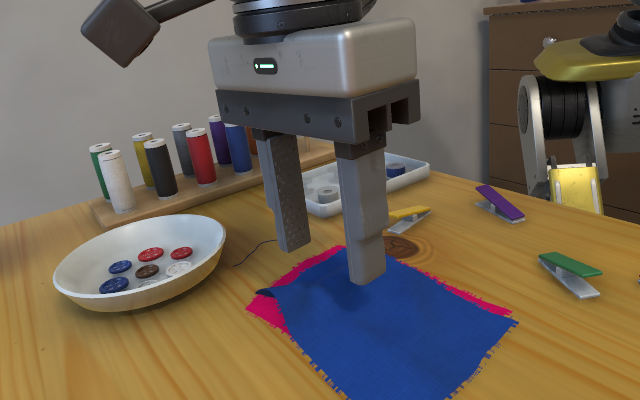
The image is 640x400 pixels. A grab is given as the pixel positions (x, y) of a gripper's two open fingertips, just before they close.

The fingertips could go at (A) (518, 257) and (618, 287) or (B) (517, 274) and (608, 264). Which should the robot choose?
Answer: B

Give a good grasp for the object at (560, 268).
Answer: [[518, 279], [610, 263]]

